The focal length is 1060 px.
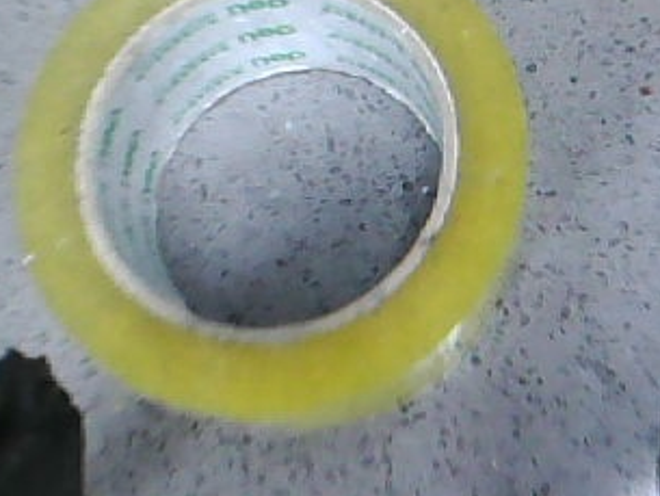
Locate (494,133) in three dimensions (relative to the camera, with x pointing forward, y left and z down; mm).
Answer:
(219, -34, -24)

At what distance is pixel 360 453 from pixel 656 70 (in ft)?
0.399

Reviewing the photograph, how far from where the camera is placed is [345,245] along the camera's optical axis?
0.267 m

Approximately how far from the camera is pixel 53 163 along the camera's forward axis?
0.232m

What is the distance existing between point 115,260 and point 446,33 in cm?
8.5

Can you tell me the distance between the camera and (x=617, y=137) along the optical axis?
0.862 feet

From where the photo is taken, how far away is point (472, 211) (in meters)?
0.215

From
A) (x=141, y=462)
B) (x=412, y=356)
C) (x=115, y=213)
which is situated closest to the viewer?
(x=412, y=356)

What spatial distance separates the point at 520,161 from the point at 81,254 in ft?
0.306

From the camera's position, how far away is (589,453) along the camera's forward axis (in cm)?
24.6

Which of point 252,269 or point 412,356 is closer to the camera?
point 412,356

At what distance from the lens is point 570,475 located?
24.6cm

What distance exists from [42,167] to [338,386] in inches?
3.16

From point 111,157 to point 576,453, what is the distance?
5.00 inches

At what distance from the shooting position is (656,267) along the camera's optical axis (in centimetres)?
25.4

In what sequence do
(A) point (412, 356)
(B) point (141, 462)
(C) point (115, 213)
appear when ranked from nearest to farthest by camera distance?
(A) point (412, 356), (C) point (115, 213), (B) point (141, 462)

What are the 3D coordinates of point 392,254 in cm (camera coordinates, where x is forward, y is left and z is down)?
(26.5, -1.6, 0.2)

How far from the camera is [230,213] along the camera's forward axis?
27.4 cm

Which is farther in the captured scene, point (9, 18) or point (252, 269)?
point (9, 18)

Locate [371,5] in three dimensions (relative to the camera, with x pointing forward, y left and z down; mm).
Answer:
(232, -9, -53)

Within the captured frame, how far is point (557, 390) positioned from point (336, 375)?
0.066 metres

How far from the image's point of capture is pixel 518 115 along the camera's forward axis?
21.9cm

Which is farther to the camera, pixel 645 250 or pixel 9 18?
pixel 9 18
